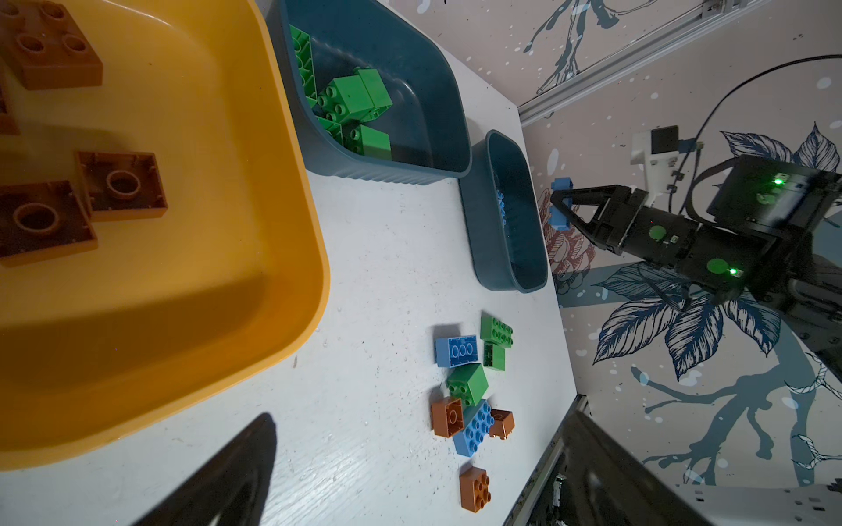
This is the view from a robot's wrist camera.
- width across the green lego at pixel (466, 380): 5 centimetres
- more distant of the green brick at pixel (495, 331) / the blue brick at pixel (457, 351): the green brick
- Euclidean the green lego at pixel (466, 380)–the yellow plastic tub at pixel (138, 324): 30 centimetres
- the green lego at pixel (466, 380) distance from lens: 36 centimetres
